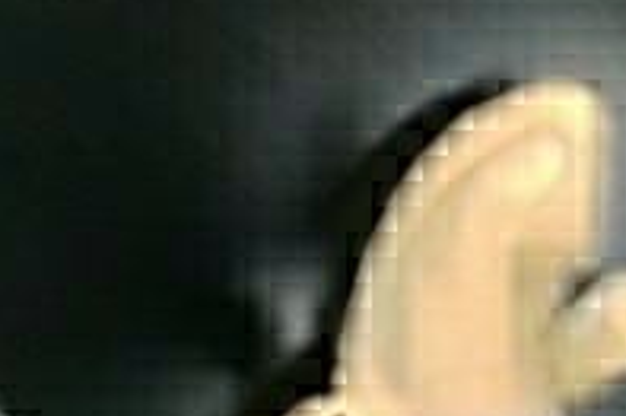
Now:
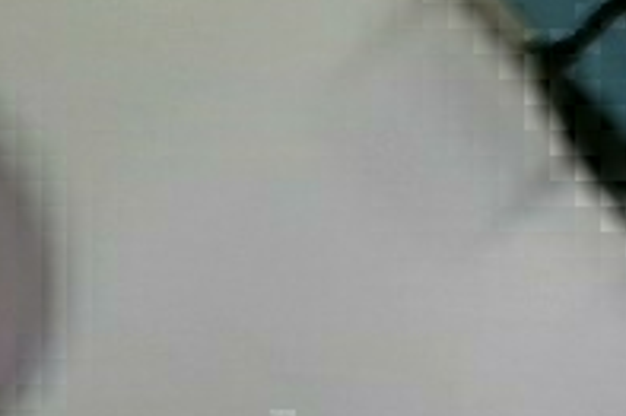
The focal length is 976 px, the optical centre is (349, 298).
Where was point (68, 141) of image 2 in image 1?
out of view
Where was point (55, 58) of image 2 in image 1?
out of view
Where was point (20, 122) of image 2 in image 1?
out of view
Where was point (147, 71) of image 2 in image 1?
out of view
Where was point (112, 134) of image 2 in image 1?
out of view
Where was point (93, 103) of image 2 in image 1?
out of view
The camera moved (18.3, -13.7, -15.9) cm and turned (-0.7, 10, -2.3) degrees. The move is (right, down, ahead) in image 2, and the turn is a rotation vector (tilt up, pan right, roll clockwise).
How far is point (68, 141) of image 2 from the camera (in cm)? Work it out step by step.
In image 1: out of view, so can't triangulate
Depth by eye ≈ 51.9 cm
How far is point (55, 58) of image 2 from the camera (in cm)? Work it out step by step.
In image 1: out of view, so can't triangulate
Depth by eye ≈ 51.9 cm
